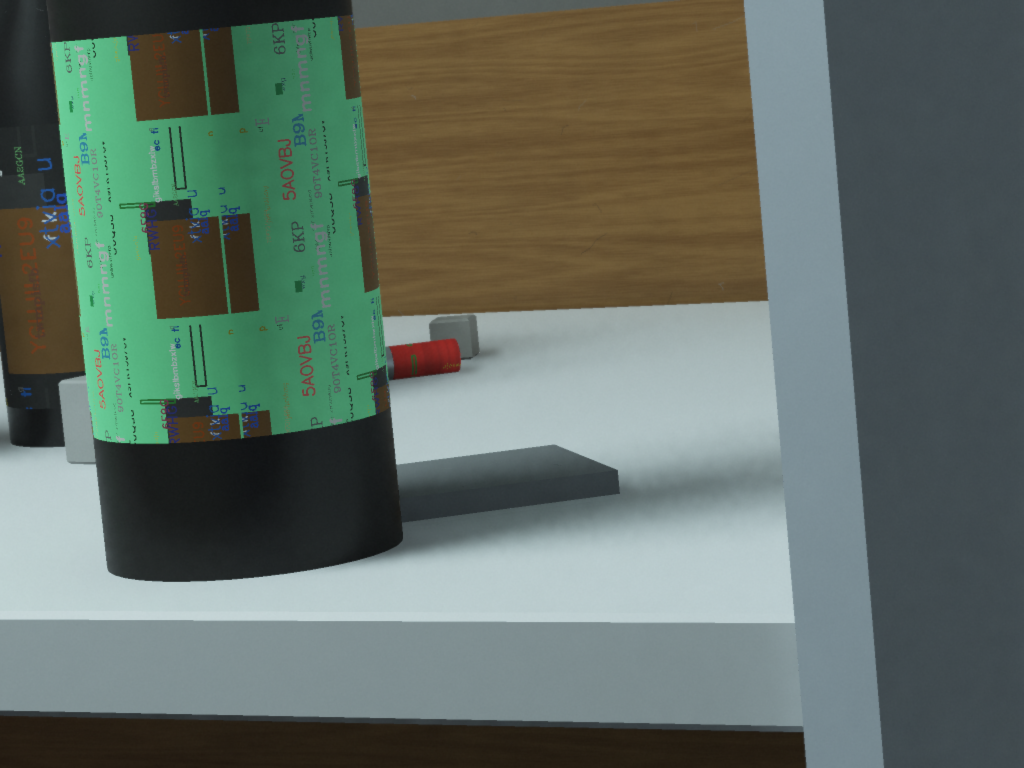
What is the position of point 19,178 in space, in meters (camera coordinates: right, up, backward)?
(-0.187, 0.078, -1.256)

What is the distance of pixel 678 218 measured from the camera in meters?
1.589

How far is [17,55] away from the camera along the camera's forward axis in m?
1.252

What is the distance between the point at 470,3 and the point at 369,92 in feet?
9.606

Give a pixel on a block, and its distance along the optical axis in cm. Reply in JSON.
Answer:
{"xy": [458, 332], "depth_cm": 143.4}

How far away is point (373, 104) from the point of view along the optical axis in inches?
65.04

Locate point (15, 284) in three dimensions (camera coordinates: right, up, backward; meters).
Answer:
(-0.190, 0.038, -1.265)

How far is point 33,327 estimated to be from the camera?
1.263 m

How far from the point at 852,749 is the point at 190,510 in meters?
0.226

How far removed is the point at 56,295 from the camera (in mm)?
1258

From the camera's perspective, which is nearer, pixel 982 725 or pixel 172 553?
pixel 982 725

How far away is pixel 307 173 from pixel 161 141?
4.2 cm

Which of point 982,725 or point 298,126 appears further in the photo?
point 298,126

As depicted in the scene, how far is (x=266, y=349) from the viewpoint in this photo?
0.932m

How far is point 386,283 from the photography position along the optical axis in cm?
166.4

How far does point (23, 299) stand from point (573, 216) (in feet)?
1.357

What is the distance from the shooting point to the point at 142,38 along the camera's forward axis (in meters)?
0.921
